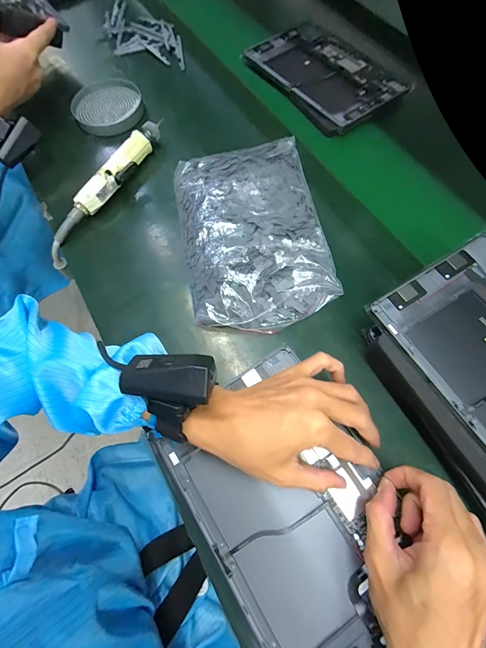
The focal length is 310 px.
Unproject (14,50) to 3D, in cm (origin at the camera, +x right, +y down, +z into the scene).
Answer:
(-31.8, -38.2, 42.6)

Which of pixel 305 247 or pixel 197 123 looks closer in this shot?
pixel 305 247

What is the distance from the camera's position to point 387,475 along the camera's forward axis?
27.0cm

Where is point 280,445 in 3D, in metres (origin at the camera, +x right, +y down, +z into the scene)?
(0.029, 0.093, 0.235)

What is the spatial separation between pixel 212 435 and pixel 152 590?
0.275 meters

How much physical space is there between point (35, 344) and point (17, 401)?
0.047 m

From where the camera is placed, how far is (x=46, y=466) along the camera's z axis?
1.009 m

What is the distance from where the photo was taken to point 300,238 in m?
0.386

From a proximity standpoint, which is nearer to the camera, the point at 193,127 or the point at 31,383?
the point at 31,383

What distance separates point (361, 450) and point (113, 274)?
0.367m

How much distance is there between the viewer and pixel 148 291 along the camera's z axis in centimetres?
40.3

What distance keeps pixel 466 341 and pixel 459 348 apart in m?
0.011

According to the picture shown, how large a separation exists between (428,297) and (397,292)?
1.27 inches

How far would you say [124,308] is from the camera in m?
0.398

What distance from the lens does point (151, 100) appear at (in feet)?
1.783

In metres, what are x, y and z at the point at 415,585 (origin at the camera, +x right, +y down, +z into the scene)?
(0.114, 0.173, 0.202)

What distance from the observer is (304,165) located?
1.470 feet

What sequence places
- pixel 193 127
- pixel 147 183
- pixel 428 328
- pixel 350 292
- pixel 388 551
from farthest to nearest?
pixel 193 127, pixel 147 183, pixel 350 292, pixel 428 328, pixel 388 551

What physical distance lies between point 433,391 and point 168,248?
35.3 centimetres

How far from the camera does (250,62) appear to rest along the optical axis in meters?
0.546

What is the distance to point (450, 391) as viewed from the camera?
0.282 m

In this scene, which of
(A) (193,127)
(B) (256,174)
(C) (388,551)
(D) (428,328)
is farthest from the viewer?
(A) (193,127)

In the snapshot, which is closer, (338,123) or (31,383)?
(31,383)
